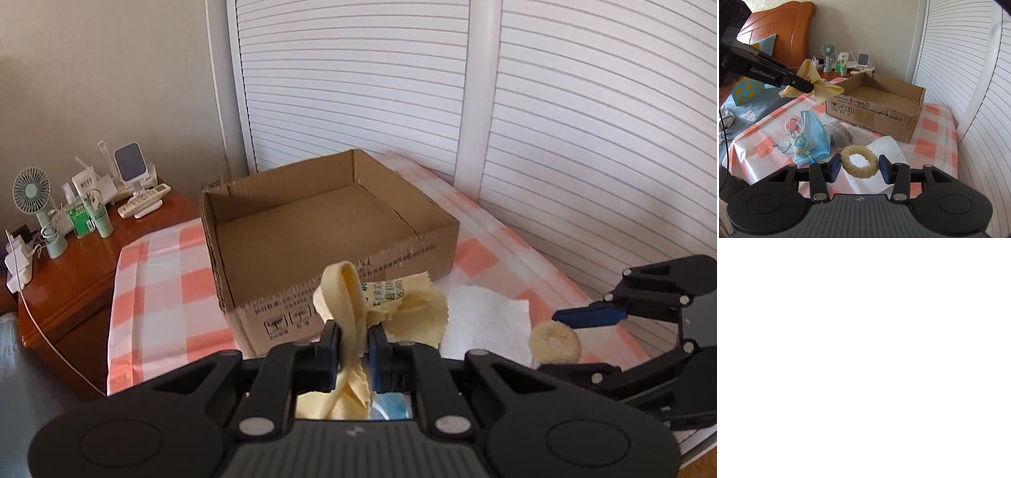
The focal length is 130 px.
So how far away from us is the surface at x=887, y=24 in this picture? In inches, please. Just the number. 32.2
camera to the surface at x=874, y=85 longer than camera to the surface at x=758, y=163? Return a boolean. true
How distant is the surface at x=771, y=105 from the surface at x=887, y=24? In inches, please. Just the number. 38.3
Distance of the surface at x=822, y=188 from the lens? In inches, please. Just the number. 2.5
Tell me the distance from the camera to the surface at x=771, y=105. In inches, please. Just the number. 23.2
